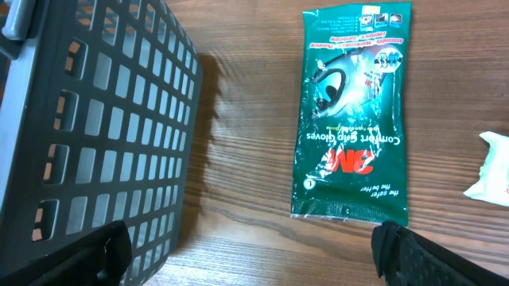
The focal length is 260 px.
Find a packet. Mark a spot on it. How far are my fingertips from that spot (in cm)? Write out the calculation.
Where the fingertips would meet: at (252, 235), depth: about 9.5 cm
Packet: at (351, 153), depth: about 33.2 cm
Ahead = object depth - fingertip depth = 33.2 - 9.5 = 23.7 cm
Right of the fingertips: about 12.5 cm
Down from the fingertips: about -2.1 cm
Total distance = sqrt(ahead^2 + right^2 + down^2) = sqrt(23.7^2 + 12.5^2 + (-2.1)^2) = 26.9 cm
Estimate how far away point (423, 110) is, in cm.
33.1
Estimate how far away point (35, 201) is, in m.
0.150
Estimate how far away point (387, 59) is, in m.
0.331
